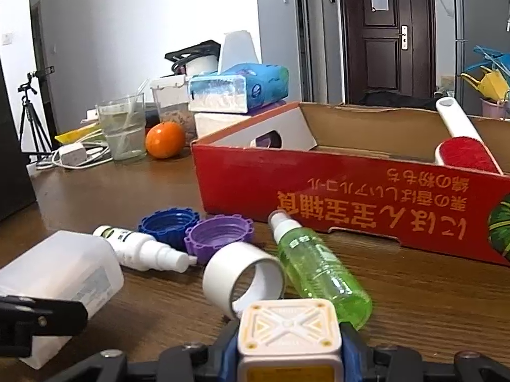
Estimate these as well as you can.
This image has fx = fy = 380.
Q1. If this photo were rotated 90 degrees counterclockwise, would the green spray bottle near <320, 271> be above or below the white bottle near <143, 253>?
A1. Above.

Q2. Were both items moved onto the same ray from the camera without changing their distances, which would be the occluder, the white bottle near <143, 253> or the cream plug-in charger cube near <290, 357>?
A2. The cream plug-in charger cube.

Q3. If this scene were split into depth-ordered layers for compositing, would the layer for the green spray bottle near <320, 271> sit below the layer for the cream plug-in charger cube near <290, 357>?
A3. Yes.

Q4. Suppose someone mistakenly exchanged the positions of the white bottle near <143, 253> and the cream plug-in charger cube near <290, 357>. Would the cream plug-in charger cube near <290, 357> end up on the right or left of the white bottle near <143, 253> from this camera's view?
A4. Left.

